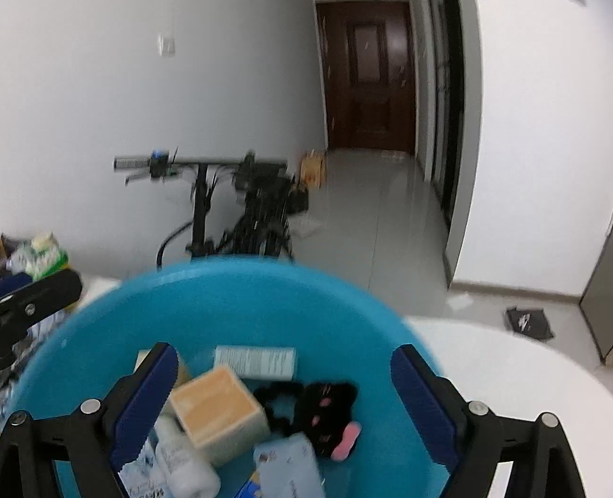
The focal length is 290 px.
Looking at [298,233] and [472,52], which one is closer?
[472,52]

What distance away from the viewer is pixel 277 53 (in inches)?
77.62

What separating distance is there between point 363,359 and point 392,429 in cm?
6.3

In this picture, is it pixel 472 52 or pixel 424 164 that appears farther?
pixel 424 164

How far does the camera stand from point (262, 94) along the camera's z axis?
1.82 meters

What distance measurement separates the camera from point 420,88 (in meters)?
2.86

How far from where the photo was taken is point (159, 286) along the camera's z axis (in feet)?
0.88

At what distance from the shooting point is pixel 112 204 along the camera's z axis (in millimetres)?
819

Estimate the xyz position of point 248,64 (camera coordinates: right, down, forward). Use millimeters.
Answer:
(-346, -1196, 1571)

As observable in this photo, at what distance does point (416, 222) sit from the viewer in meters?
2.10

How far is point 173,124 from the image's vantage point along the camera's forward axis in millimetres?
1064

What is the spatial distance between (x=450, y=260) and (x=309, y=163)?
1.61 metres

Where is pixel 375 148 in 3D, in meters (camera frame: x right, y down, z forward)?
(0.946, -1.361, 3.720)

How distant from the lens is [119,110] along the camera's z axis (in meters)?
0.77

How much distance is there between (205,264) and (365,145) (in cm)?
384.3

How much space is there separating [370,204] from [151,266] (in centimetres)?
182.6

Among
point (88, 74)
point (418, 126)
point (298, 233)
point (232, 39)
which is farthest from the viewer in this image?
point (418, 126)

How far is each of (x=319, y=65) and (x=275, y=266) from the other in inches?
146.37

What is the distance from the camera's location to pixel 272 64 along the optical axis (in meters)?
1.91

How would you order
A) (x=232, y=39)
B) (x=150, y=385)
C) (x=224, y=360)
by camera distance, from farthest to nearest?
(x=232, y=39), (x=224, y=360), (x=150, y=385)

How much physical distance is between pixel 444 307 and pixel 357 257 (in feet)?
2.02

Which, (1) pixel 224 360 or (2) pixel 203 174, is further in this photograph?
(2) pixel 203 174

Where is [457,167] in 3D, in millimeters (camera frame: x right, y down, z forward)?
(1153, -629, 1939)
